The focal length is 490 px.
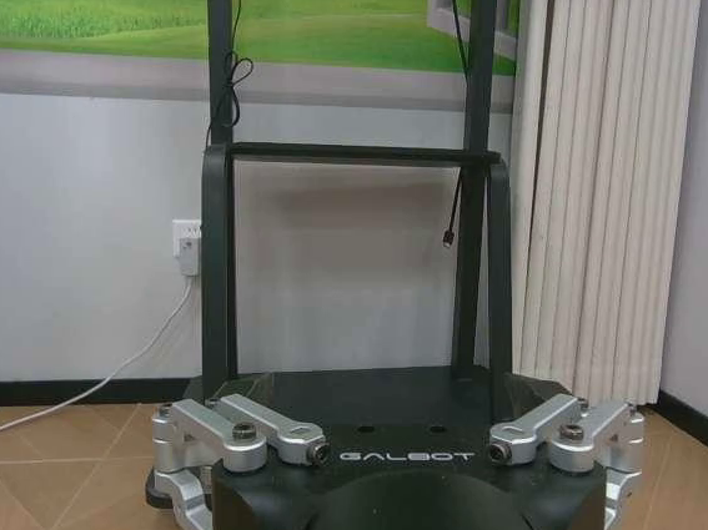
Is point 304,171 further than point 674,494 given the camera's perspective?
Yes

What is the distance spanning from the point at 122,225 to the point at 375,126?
0.60 metres

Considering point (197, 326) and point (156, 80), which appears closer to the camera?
point (156, 80)

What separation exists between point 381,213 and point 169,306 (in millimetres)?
534

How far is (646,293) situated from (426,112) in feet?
2.12

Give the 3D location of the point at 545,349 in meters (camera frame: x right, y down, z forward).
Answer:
(0.426, 0.190, 1.075)

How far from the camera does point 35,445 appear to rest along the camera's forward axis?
0.97 m

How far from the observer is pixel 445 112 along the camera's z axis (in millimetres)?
1119

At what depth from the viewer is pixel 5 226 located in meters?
1.06

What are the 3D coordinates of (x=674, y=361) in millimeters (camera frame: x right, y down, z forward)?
(748, 224, 1109)

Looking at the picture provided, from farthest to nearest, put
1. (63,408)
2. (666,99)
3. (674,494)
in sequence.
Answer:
(63,408) → (666,99) → (674,494)

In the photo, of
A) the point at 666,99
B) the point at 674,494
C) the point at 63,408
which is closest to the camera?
the point at 674,494

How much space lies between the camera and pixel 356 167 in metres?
1.12

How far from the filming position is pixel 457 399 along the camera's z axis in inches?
40.09

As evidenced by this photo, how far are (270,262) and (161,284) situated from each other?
0.25 meters

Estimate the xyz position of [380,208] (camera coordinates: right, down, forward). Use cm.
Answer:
(6.1, -13.0, 114.1)

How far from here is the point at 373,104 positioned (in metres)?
1.10

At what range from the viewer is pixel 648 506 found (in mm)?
817

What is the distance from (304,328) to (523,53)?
2.567 feet

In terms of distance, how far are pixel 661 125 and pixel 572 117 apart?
0.20m

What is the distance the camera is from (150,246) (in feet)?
3.62

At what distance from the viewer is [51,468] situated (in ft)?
2.95

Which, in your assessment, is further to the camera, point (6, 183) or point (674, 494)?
point (6, 183)
